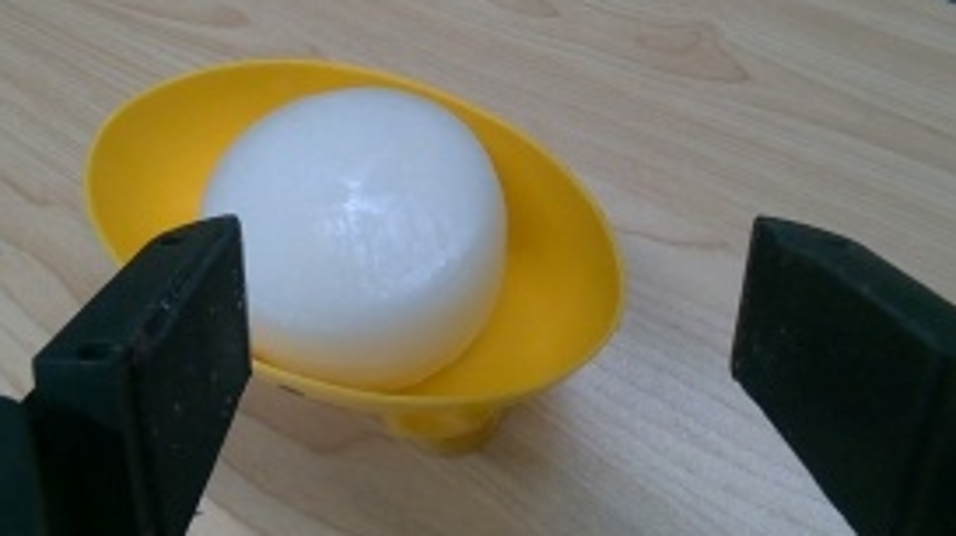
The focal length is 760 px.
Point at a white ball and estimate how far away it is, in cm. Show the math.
Position in the image: (355, 180)
Endpoints: (314, 94), (419, 380)
Size in pixels = √((419 − 314)² + (380 − 94)²) = 305 px
Real size ≈ 6.7 cm
Depth = focal length × real size / size in pixels = 760 × 6.7 / 305 = 16.7 cm
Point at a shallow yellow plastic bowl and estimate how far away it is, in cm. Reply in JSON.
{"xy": [166, 138], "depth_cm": 19.0}
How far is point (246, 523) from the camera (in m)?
0.186
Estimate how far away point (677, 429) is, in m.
0.189
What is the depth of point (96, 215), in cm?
16.9
